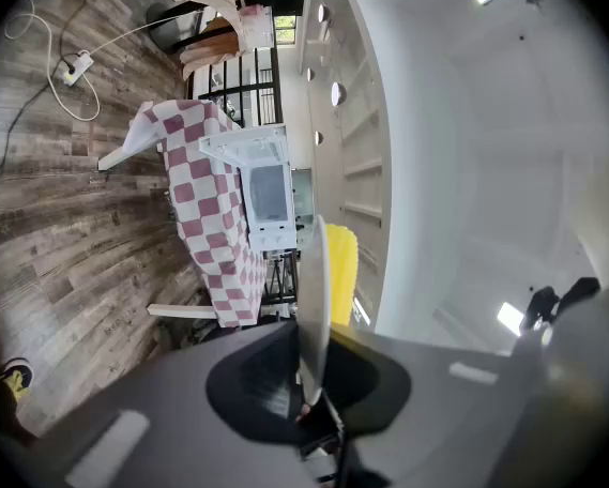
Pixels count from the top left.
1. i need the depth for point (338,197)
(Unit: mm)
Roughly 5685 millimeters from the viewpoint.
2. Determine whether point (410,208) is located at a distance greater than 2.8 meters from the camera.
no
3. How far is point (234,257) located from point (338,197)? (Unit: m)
It's about 5.562 meters.
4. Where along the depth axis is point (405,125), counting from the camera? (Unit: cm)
Roughly 143.0 centimeters.
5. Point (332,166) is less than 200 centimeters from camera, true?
no
